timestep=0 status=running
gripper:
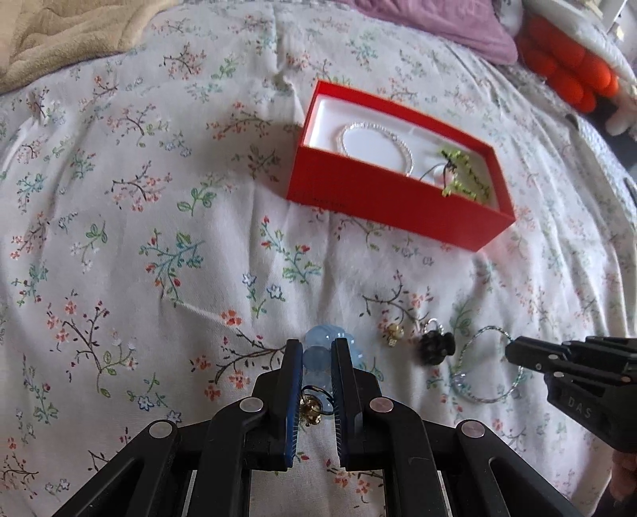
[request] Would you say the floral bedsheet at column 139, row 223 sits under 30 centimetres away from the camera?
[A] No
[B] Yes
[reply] [B]
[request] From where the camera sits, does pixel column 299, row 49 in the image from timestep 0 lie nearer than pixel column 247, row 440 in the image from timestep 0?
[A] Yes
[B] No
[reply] [B]
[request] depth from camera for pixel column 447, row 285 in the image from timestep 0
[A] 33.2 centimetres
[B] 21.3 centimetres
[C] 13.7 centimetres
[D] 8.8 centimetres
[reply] [B]
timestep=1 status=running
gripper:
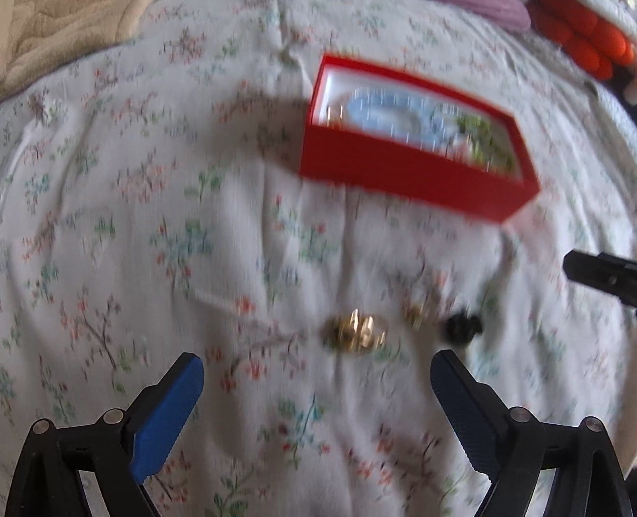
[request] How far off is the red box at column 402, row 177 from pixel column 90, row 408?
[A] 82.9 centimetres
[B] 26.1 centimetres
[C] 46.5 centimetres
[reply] [B]
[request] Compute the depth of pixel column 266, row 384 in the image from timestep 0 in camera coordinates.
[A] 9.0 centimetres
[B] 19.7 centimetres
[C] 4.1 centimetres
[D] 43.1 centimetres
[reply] [A]
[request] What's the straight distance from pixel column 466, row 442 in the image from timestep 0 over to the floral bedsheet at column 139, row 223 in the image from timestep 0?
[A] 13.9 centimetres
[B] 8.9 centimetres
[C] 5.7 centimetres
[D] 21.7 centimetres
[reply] [D]
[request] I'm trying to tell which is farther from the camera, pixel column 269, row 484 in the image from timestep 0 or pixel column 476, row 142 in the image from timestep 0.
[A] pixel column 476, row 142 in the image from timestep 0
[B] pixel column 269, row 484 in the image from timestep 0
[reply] [A]
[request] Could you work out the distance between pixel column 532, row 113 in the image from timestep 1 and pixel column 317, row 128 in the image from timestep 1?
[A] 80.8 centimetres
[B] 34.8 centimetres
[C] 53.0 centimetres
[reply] [B]
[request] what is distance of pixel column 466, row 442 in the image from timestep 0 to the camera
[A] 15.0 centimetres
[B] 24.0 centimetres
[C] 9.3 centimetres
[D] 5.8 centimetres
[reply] [D]
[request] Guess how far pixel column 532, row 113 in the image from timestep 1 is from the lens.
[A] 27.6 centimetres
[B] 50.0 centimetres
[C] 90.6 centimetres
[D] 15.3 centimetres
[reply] [A]
